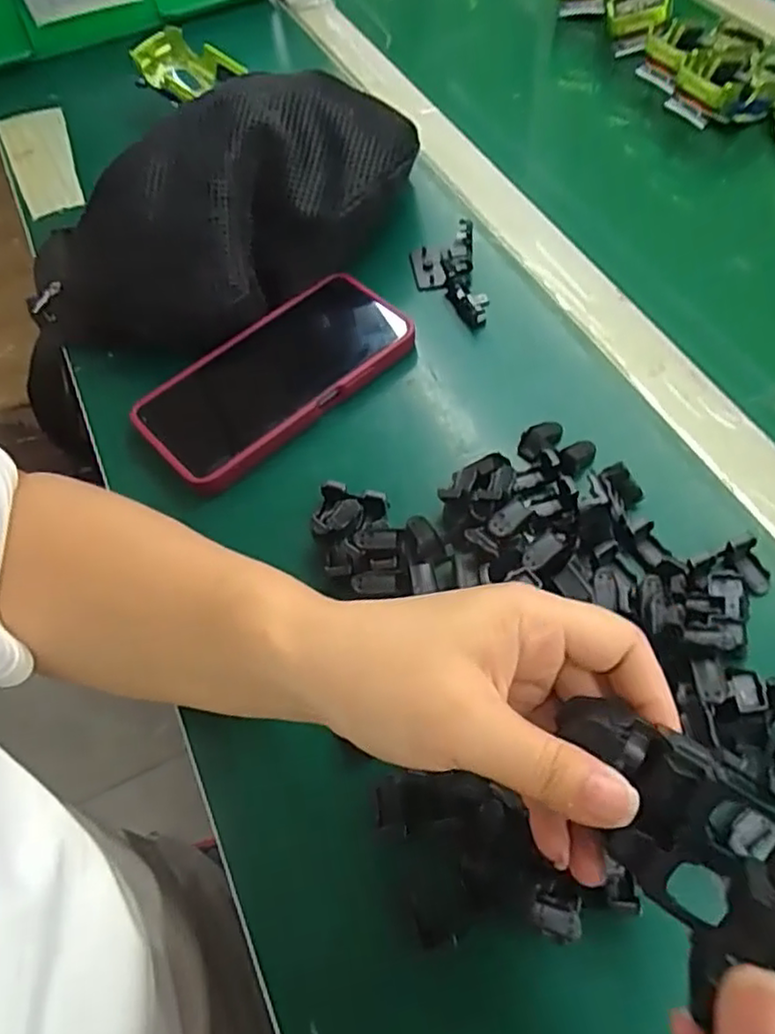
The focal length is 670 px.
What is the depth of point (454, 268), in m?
0.44
